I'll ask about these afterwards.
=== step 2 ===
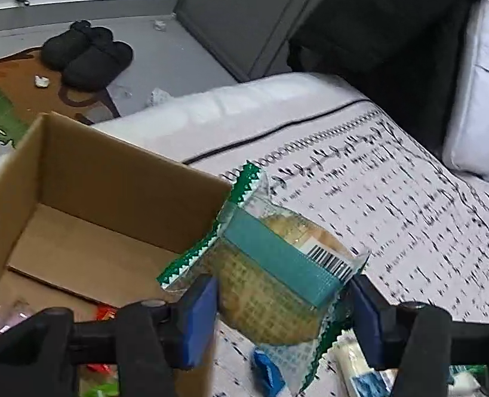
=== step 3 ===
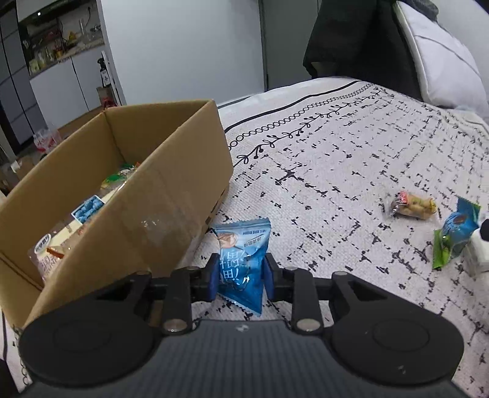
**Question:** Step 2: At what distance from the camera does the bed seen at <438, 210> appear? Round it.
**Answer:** 0.56 meters

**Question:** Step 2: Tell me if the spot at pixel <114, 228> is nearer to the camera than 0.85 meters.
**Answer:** yes

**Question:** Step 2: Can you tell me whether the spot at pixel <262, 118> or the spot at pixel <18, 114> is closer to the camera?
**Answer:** the spot at pixel <262, 118>

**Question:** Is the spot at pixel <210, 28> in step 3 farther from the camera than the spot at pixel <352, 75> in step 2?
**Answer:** yes

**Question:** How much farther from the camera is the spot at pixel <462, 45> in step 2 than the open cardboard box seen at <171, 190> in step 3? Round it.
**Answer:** 0.47 meters

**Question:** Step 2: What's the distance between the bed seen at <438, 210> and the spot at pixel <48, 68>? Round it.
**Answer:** 1.04 meters

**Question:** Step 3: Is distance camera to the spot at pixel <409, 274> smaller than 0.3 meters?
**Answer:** yes

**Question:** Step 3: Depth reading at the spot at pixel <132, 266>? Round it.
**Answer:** 0.10 meters

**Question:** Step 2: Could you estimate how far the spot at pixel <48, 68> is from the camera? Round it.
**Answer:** 1.11 meters

